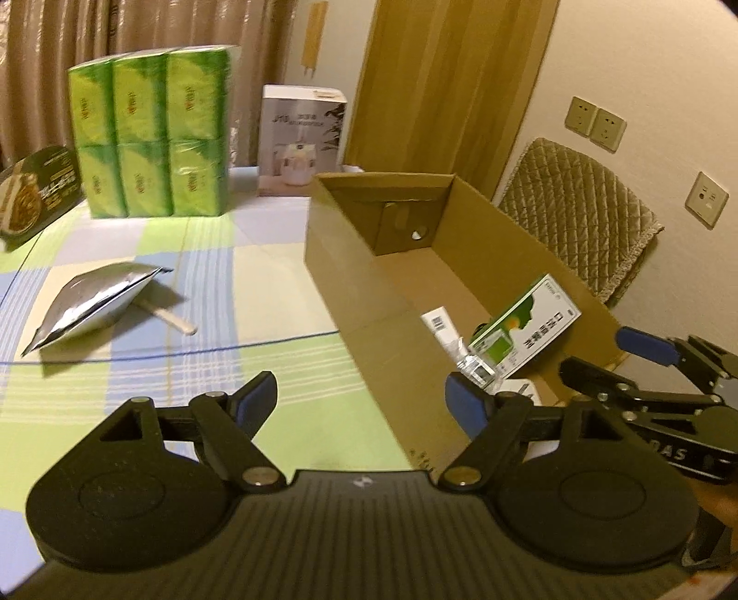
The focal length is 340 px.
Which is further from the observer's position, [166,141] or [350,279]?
[166,141]

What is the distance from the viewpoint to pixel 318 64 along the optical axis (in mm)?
820

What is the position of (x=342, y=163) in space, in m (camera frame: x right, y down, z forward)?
(-0.046, -0.298, 0.743)

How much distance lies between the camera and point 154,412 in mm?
78

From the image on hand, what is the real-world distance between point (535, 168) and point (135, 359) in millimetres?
900

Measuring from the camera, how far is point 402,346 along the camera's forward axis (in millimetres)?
252

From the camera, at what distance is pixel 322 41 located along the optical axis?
2.542ft

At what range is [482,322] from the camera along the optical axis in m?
0.44

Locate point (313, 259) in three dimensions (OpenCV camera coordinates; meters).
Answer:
(-0.059, -0.043, 0.413)

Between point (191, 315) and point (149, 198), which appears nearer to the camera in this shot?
point (191, 315)

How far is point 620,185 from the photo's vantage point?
560 mm

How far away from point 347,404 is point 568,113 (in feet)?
2.83

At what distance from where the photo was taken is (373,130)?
70.2cm

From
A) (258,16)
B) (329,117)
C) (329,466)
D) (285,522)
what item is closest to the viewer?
(285,522)

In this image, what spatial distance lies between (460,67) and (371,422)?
762 mm

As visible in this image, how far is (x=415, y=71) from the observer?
2.062 ft

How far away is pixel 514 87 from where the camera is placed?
0.73 m

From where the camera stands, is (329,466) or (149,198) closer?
(329,466)

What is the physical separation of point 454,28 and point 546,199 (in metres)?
0.46

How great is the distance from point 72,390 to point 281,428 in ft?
0.73

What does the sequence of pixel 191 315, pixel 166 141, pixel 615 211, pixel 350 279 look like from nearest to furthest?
1. pixel 350 279
2. pixel 191 315
3. pixel 166 141
4. pixel 615 211

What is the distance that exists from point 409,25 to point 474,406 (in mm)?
738

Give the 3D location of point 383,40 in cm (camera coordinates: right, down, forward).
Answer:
(4.1, -51.3, 55.9)
